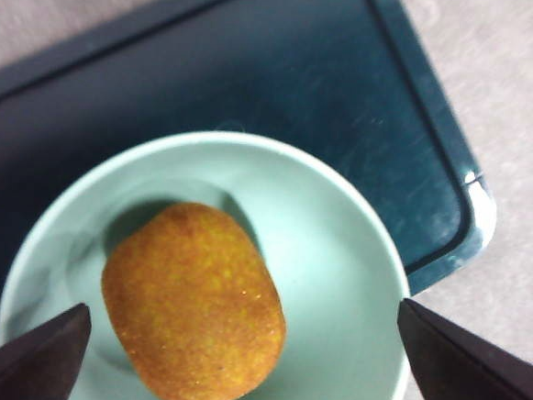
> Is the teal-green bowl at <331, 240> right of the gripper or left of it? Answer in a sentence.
To reach the teal-green bowl at <331, 240>, the hand has to go right.
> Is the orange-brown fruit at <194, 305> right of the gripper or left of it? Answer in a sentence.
To reach the orange-brown fruit at <194, 305>, the hand has to go left.
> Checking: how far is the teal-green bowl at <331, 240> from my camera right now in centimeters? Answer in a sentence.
The range from the camera to the teal-green bowl at <331, 240> is 16.1 centimeters.
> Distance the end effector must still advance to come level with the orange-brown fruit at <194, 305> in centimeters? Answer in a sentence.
Counting only the direction the gripper points, the orange-brown fruit at <194, 305> is ahead of the jaw tips by 1.2 centimeters.
